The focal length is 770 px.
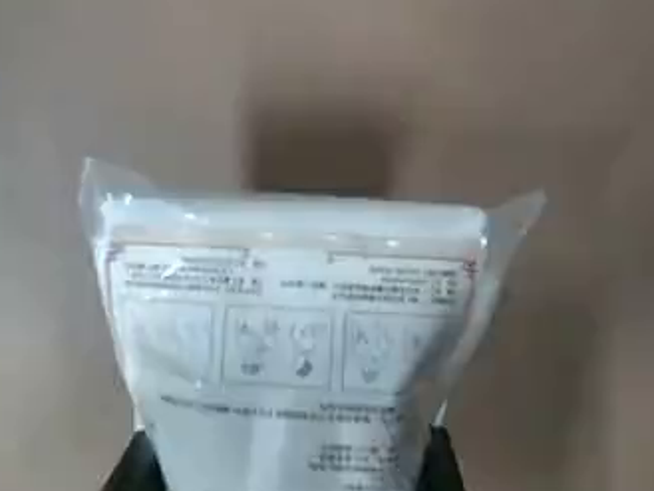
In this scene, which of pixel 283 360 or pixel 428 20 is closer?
pixel 283 360

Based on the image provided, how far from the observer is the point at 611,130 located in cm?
17.0

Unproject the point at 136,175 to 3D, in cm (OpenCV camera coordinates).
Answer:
(-4.7, -1.7, 19.0)

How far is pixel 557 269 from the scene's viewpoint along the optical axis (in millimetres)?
182

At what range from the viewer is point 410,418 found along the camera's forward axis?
127 mm

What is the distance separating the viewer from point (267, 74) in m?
0.178

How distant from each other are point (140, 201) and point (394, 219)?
0.140ft

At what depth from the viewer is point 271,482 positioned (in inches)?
5.13

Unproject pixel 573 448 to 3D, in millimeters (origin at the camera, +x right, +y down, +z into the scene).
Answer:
(62, 51, 196)

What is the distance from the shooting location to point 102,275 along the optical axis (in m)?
0.132

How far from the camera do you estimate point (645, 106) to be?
0.167 metres

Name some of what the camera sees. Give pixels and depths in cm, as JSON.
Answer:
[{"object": "white printed packet", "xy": [299, 394], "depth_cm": 12.7}]

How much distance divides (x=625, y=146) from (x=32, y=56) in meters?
0.141

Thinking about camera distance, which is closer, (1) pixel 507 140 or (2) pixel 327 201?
(2) pixel 327 201

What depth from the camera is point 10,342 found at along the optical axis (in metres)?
0.211

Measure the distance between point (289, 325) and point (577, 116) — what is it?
8.7 centimetres

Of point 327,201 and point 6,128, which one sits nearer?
point 327,201

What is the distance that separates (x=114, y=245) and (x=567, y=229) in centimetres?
10.4
